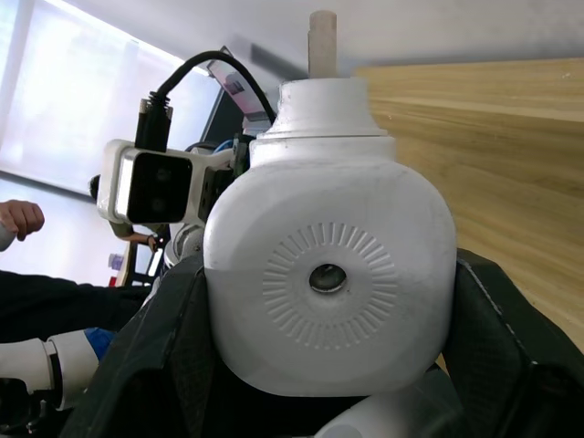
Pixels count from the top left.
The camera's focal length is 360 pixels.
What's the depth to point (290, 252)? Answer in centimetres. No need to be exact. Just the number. 8
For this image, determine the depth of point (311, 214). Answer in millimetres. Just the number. 74
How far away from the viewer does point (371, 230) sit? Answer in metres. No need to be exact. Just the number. 0.07
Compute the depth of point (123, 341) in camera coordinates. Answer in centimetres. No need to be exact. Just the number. 6
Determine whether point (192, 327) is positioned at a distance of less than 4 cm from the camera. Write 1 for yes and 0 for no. 0
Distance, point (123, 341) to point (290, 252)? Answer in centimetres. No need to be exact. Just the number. 4
